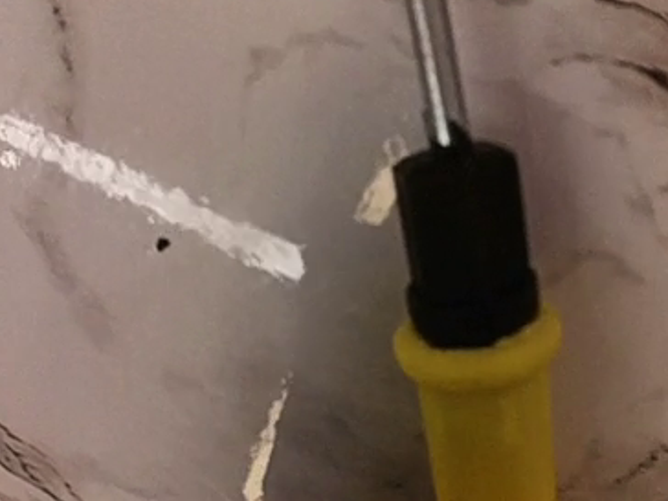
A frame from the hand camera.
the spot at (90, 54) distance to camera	8 centimetres
